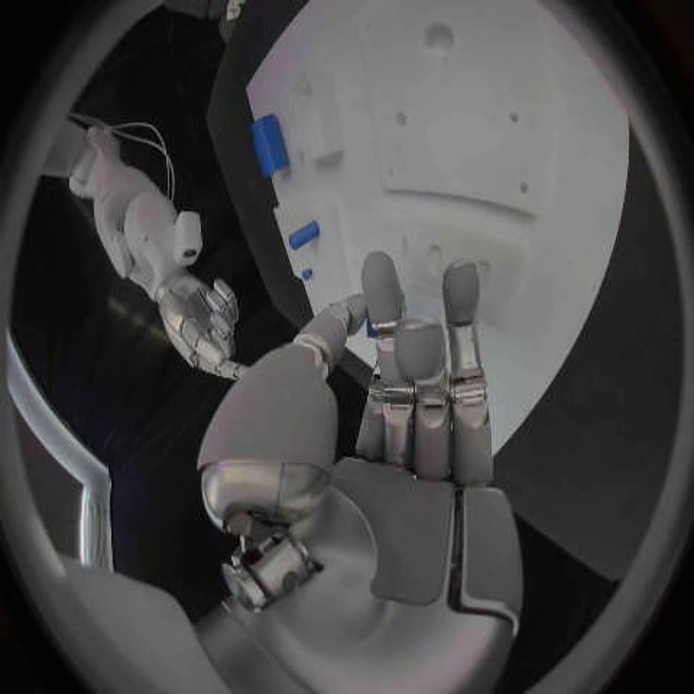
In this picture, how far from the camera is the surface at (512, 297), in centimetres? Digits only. 9.6
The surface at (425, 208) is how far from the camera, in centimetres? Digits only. 11.2
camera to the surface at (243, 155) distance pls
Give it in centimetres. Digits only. 26.1
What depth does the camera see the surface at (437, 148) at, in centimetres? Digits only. 8.1
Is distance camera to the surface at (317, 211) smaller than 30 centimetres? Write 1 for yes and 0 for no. 1
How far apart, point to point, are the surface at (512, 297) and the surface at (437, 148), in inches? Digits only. 3.3
